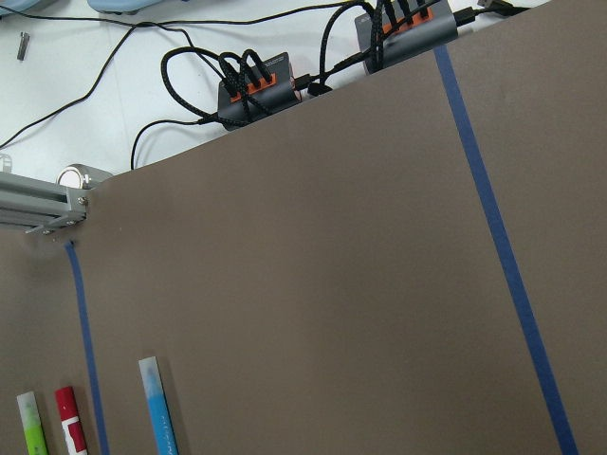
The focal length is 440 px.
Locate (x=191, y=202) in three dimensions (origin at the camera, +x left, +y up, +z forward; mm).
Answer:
(108, 23, 419)

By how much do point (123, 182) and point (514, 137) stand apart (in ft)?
1.19

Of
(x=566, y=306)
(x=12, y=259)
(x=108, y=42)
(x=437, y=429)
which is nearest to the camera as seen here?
(x=566, y=306)

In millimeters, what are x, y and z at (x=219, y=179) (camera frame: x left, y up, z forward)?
(79, 44, 411)

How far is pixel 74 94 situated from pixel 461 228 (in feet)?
1.88

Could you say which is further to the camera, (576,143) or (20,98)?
(20,98)

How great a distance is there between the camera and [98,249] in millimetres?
451

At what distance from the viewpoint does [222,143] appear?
41.4 cm

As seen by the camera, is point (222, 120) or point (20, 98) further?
point (20, 98)

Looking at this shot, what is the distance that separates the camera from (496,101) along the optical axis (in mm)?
335

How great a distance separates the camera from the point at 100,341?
17.33 inches

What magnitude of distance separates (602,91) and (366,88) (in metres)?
0.17

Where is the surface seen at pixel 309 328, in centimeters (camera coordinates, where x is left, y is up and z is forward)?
(-0.5, -8.6, 36.8)

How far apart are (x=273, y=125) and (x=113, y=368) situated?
284 mm

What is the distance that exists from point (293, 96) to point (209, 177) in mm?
138

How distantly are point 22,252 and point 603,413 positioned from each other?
56.0cm

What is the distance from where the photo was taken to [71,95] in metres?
0.63

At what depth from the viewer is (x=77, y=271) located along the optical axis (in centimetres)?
45.9

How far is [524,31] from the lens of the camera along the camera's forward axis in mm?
333

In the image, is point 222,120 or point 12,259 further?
point 12,259

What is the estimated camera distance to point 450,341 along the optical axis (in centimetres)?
32.9

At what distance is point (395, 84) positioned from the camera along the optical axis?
363 millimetres

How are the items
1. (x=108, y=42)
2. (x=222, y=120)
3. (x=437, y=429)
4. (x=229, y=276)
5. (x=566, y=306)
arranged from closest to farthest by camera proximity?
(x=566, y=306) → (x=437, y=429) → (x=229, y=276) → (x=222, y=120) → (x=108, y=42)
